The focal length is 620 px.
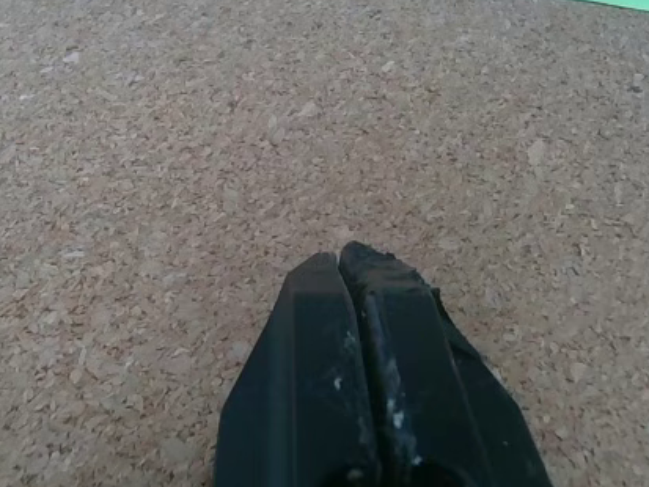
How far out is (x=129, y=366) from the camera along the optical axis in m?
0.097

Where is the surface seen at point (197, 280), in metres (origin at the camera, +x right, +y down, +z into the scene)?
(-0.022, 0.007, 0.108)

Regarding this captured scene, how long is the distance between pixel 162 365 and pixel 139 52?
0.088m

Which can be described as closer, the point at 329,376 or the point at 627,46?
the point at 329,376

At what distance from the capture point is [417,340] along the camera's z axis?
70 millimetres

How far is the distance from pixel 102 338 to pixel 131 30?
0.091m

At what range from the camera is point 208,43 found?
6.02 inches

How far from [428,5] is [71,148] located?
0.101 meters

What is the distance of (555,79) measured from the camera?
14.7 centimetres

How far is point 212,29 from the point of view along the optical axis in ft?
0.515

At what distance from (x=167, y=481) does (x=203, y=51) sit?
0.104 metres

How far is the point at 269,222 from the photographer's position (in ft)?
0.383

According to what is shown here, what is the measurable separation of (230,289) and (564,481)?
0.194ft

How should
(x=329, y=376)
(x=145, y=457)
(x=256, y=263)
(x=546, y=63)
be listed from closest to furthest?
(x=329, y=376)
(x=145, y=457)
(x=256, y=263)
(x=546, y=63)

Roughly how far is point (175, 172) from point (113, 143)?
1.7cm

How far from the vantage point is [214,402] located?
9.4 centimetres

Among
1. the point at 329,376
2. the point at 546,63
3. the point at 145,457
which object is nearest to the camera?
the point at 329,376

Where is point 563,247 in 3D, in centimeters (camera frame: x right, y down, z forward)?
(4.4, 0.1, 11.5)

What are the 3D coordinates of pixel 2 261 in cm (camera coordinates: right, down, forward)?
(-5.9, 0.3, 10.9)

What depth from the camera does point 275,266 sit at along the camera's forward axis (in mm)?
110

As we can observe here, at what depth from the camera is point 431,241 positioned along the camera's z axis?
11.5cm

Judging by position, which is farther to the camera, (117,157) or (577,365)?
(117,157)

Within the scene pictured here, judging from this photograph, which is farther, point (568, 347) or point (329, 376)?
point (568, 347)
